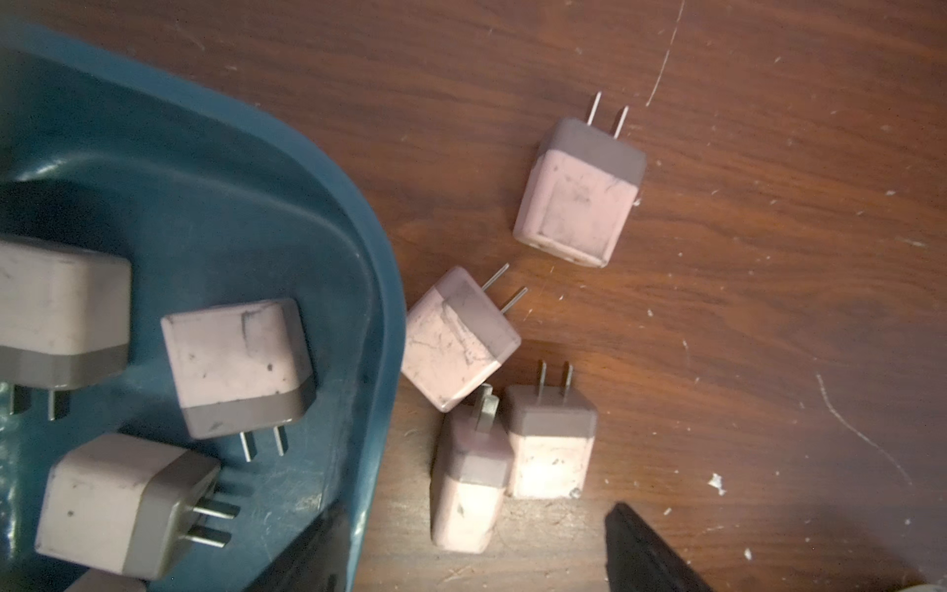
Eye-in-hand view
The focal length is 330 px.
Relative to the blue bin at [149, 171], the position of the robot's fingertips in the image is lower.
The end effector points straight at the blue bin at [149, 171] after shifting 0.13 m left and 0.07 m up.
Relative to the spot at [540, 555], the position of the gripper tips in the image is higher.
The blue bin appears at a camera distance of 0.13 m.
